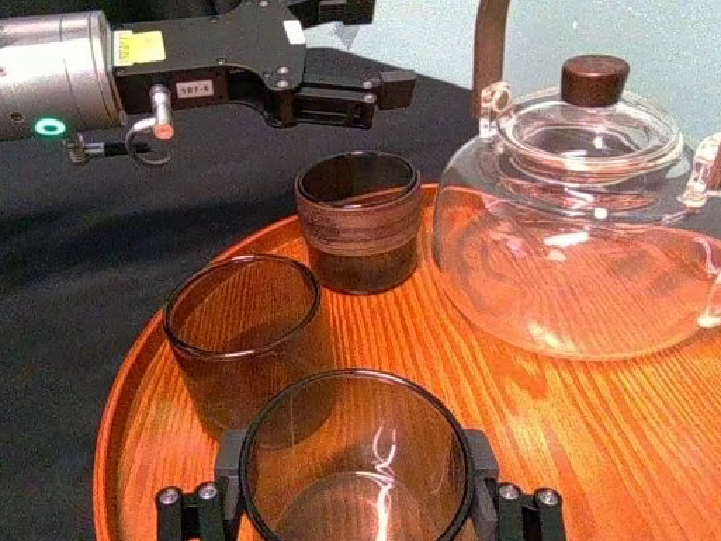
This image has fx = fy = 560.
[INFO] the spot at pixel [482, 200] depth (from camera) (centimetres): 26.4
[INFO] the spot at pixel [419, 257] depth (from camera) (centimetres): 34.1
[INFO] the spot at pixel [412, 339] depth (from camera) (centimetres): 29.0
[INFO] the spot at pixel [99, 3] depth (from camera) (centimetres): 82.8
